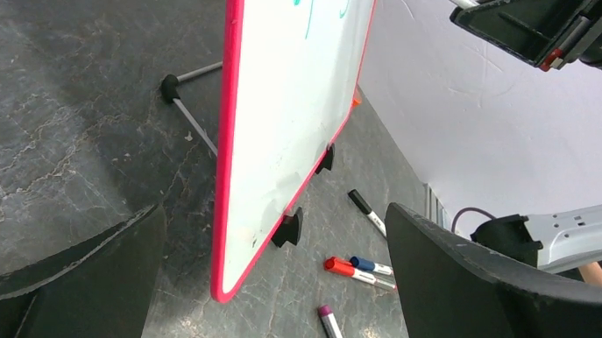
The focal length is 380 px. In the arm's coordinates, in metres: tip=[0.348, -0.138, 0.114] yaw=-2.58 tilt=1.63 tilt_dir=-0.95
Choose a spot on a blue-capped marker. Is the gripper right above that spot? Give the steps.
Blue-capped marker: at (363, 264)
Going straight down, the gripper lands at: (131, 299)
Offset right in the picture: about 0.246 m
Offset up in the picture: about 0.121 m
Picture right, in the arm's axes = (cos(yaw), sin(yaw)) = (cos(-2.58), sin(-2.58)) = (-0.846, -0.533)
Picture up, in the arm's axes = (-sin(yaw), cos(yaw)) = (0.533, -0.846)
Move = offset right * picture right + offset up * picture up = 0.246 * (-0.846, -0.533) + 0.121 * (0.533, -0.846) = (-0.144, -0.233) m
Target = tip + move = (0.348, -0.138) + (-0.144, -0.233) = (0.204, -0.371) m
Length of the move = sqrt((-0.144)^2 + (-0.233)^2) = 0.274 m
Lined up (within 0.02 m)? 0.274 >= 0.02, so no
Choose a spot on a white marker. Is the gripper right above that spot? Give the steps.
White marker: at (463, 2)
Going straight down, the gripper lands at: (131, 299)
Offset right in the picture: about 0.130 m
Offset up in the picture: about 0.249 m
Picture right, in the arm's axes = (cos(yaw), sin(yaw)) = (cos(-2.58), sin(-2.58)) = (-0.846, -0.533)
Picture up, in the arm's axes = (-sin(yaw), cos(yaw)) = (0.533, -0.846)
Move = offset right * picture right + offset up * picture up = 0.130 * (-0.846, -0.533) + 0.249 * (0.533, -0.846) = (0.023, -0.280) m
Target = tip + move = (0.348, -0.138) + (0.023, -0.280) = (0.371, -0.418) m
Length of the move = sqrt(0.023^2 + (-0.280)^2) = 0.281 m
Lined up (within 0.02 m)? 0.281 >= 0.02, so no
